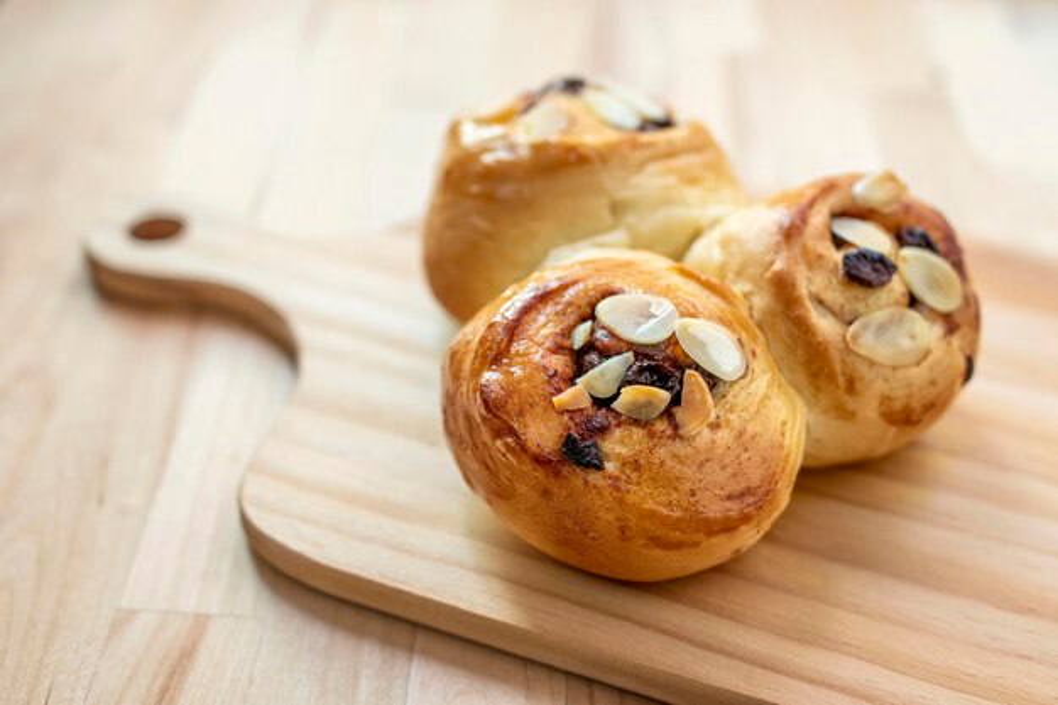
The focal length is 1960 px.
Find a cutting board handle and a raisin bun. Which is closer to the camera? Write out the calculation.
Cutting board handle: at (185, 266), depth ≈ 49.8 cm
Raisin bun: at (622, 416), depth ≈ 38.2 cm
Compare the depths: 38.2 < 49.8
Closer to the camera: raisin bun
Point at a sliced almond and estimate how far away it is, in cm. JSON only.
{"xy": [891, 337], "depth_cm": 41.1}
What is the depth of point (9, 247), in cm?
53.0
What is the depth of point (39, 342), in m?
0.491
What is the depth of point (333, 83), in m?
0.627
